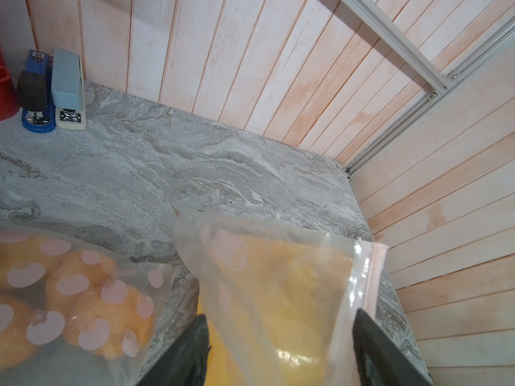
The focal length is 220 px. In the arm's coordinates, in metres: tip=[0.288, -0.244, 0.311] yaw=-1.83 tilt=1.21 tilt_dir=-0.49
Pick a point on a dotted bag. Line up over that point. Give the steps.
Dotted bag: pixel (60, 301)
Where the gripper would land: (166, 363)
Offset right in the picture ≈ -0.123 m
Offset up in the picture ≈ 0.039 m
Picture right, in the arm's axes = (cos(yaw), sin(yaw)) = (cos(-1.83), sin(-1.83)) = (-0.256, -0.967)
Picture up, in the arm's axes = (-sin(yaw), cos(yaw)) = (0.967, -0.256)
Move = offset right × picture right + offset up × picture up = -0.123 × (-0.256, -0.967) + 0.039 × (0.967, -0.256) = (0.069, 0.109) m
Target = tip + move = (0.288, -0.244) + (0.069, 0.109) = (0.357, -0.135) m
Length of the move = √(0.069² + 0.109²) = 0.129 m
Lined up before the move (within 0.02 m)? 0.129 ≥ 0.02, so no
